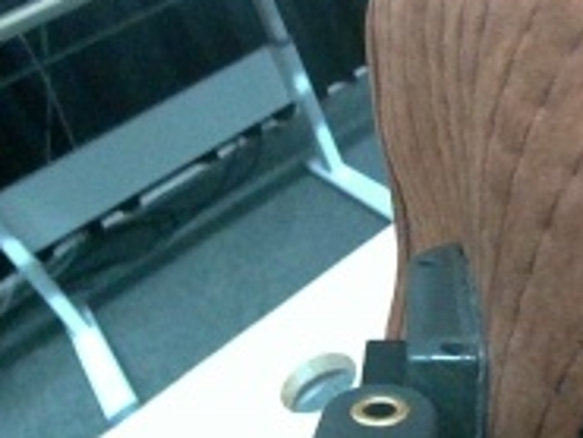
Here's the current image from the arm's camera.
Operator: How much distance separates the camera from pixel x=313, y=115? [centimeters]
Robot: Approx. 177 centimeters
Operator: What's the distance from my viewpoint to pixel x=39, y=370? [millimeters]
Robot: Approx. 1696 millimeters
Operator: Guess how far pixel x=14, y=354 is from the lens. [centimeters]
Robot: Approx. 180 centimeters
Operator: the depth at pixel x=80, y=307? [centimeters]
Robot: Approx. 178 centimeters
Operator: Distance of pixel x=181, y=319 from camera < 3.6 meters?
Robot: Yes
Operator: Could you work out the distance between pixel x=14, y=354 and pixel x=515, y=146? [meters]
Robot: Approx. 1.89 meters
